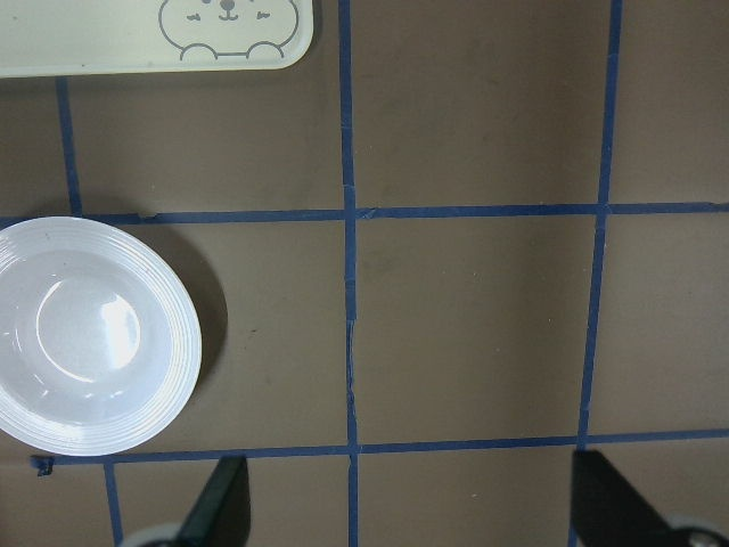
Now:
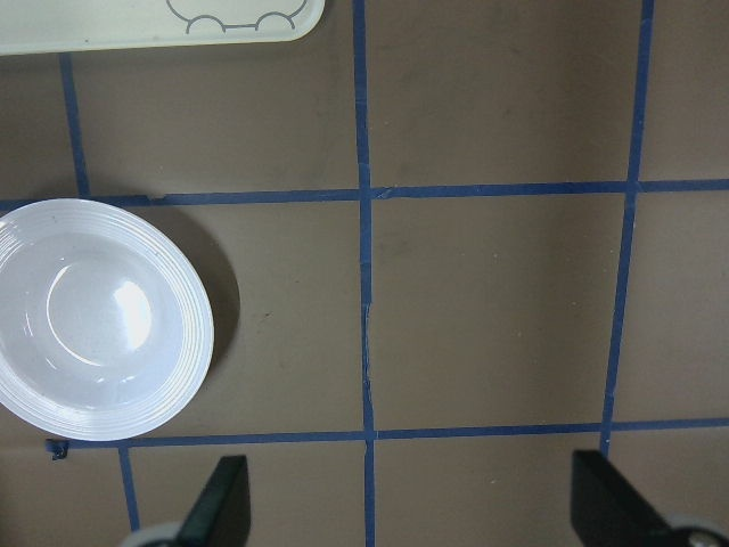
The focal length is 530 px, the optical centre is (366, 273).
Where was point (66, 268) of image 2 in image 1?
[57, 284]
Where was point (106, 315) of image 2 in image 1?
[95, 330]
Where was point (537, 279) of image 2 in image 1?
[514, 297]
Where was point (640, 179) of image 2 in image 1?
[610, 202]
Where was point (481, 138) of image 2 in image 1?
[460, 162]
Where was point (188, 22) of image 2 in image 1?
[182, 49]
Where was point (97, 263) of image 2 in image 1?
[88, 280]
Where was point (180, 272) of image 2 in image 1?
[170, 289]
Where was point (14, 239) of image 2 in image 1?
[7, 255]
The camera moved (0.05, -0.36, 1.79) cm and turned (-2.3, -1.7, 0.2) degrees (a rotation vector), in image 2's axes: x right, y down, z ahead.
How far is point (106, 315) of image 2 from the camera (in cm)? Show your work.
Same point in image 1: (95, 330)
Lens distortion: small
Corrected for the turn = (95, 330) rotated by (2.3, 1.7, -0.2) degrees = (116, 309)
Disparity in x = 116 - 106 = 10 px
Pixels from centre = 116 - 366 = -250 px
Depth = (focal length * move right - pixels from centre * move ahead) / disparity = (530 * 0.05 - (-250) * 1.79) / 10 = (26.5 - (-447.5)) / 10 = 474 / 10 = 47.4 cm
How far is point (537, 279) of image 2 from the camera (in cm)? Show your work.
Same point in image 1: (514, 297)
Lens distortion: small
Corrected for the turn = (514, 297) rotated by (2.3, 1.7, -0.2) degrees = (531, 275)
Disparity in x = 531 - 537 = -6 px, too small to triangulate
Depth by eye ≈ 49.1 cm
